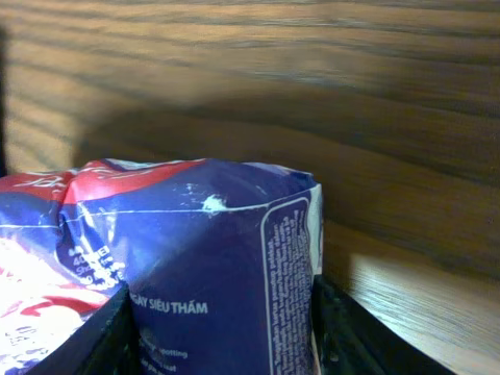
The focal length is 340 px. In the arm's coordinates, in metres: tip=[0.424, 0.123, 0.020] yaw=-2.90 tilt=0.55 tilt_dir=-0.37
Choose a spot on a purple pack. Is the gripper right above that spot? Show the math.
Purple pack: at (197, 229)
Spot straight below the gripper: (218, 310)
Offset right in the image ≈ 0.005 m (measured in the arm's xy plane; from this camera angle, the point appears left of the landing spot)
Offset up in the image ≈ 0.028 m
Image right, in the arm's axes = (cos(yaw), sin(yaw)) = (cos(-2.90), sin(-2.90)) = (-0.971, -0.239)
Image up, in the arm's axes = (-sin(yaw), cos(yaw)) = (0.239, -0.971)
Move = offset right × image right + offset up × image up = 0.005 × (-0.971, -0.239) + 0.028 × (0.239, -0.971) = (0.002, -0.028) m
New position = tip + move = (0.424, 0.123) + (0.002, -0.028) = (0.426, 0.095) m
Length of the move = √(0.002² + (-0.028)²) = 0.028 m
Lined up (within 0.02 m)? 0.028 ≥ 0.02, so no
